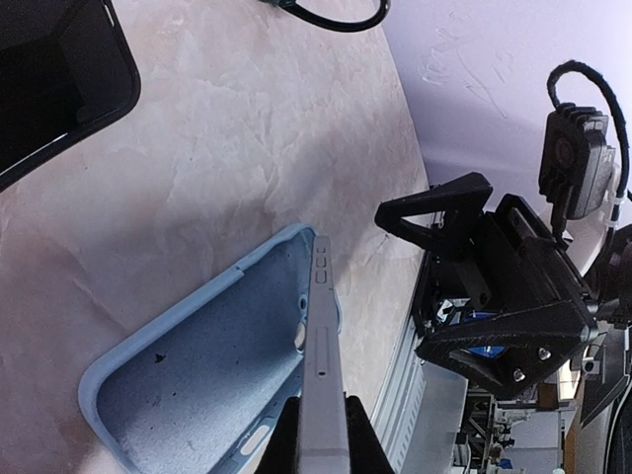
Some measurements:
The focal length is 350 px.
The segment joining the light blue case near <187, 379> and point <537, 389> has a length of 4109 millimeters.
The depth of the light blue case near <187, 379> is 121 millimeters.
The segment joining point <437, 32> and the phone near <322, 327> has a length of 550 millimeters.
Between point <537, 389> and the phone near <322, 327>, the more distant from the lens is point <537, 389>.
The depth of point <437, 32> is 464 millimeters.
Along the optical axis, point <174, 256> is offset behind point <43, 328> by 48 millimeters.
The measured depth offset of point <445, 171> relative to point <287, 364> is 420 millimeters.
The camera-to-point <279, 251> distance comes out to 178 millimeters.
